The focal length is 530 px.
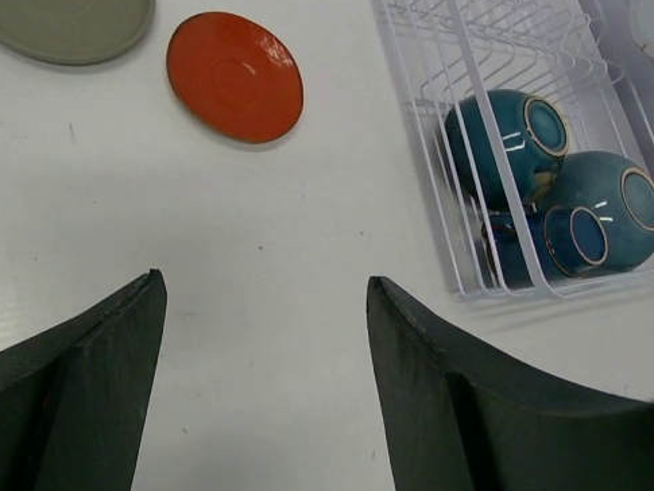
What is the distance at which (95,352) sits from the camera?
0.310ft

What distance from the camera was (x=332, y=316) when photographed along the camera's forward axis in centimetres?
42.7

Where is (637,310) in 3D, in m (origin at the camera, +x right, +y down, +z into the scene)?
(0.357, 0.075, 0.638)

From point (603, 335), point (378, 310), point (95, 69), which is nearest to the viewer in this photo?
point (378, 310)

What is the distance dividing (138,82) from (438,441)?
383mm

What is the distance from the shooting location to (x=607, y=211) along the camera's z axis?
51.7cm

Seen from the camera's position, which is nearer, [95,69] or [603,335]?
[95,69]

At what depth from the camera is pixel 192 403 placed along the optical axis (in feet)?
1.157

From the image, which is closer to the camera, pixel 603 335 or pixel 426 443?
pixel 426 443

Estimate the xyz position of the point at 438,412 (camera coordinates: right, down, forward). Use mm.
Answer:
(18, 26, 86)

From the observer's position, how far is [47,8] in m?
0.367

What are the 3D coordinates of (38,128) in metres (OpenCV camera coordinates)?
(-0.200, -0.081, 0.347)

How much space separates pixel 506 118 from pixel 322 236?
0.197m

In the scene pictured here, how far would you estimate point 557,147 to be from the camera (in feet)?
1.599

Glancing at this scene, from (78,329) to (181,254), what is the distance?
0.284 m

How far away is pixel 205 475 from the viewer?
0.345 metres

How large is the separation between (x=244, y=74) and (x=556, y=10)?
0.537 metres

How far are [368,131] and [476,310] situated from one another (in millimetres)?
197

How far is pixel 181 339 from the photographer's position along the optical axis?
360 mm

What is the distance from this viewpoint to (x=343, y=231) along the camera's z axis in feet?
1.494

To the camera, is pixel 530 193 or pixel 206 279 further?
pixel 530 193

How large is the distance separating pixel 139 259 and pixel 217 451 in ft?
0.459

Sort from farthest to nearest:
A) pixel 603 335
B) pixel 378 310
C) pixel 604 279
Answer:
pixel 603 335
pixel 604 279
pixel 378 310
